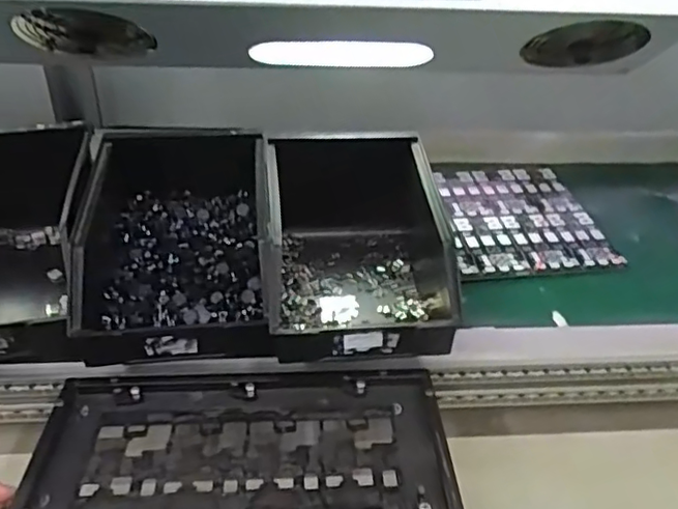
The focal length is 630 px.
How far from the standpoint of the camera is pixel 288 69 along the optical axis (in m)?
0.691

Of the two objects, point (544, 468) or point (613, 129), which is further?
point (613, 129)

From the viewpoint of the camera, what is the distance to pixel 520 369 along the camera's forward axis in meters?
0.574

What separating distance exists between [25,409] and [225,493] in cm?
22.3

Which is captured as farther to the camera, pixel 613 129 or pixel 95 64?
pixel 613 129

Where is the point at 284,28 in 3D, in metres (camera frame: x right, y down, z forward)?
(-0.052, -0.215, 0.596)

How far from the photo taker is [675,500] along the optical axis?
0.576 meters

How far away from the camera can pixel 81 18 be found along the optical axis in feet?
1.850

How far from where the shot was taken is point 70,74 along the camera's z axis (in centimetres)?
68.6

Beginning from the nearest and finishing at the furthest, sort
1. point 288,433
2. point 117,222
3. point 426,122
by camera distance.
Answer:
point 288,433 → point 117,222 → point 426,122

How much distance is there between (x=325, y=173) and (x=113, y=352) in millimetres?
292

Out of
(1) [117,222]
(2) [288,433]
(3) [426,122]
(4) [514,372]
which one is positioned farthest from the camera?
(3) [426,122]

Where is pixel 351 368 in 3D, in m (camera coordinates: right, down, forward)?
(0.011, 0.100, 0.551)

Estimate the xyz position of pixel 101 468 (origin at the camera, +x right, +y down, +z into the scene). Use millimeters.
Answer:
(-174, 156, 468)

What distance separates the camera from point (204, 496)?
452 millimetres

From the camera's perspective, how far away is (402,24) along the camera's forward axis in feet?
1.930

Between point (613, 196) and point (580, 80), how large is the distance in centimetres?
18.7

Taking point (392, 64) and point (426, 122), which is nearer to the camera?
point (392, 64)

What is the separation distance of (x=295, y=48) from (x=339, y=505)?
1.436ft

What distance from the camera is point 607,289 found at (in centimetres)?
65.8

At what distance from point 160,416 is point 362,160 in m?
0.329

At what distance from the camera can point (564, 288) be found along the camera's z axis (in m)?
0.661

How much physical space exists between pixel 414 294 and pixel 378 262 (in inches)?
2.60
